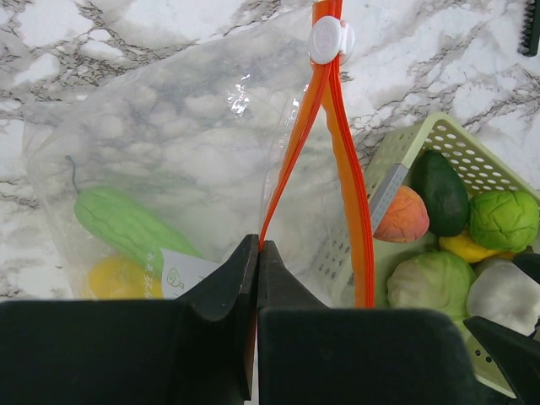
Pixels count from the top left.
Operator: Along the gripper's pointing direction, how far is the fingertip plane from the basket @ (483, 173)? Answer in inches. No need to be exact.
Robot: I'd say 7 inches.
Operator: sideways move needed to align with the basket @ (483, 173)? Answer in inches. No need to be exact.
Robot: About 9 inches to the right, I think.
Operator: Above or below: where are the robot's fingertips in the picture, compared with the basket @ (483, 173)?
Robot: In the picture, the robot's fingertips are below the basket @ (483, 173).
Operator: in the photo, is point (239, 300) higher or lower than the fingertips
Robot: Point (239, 300) is lower in the photo.
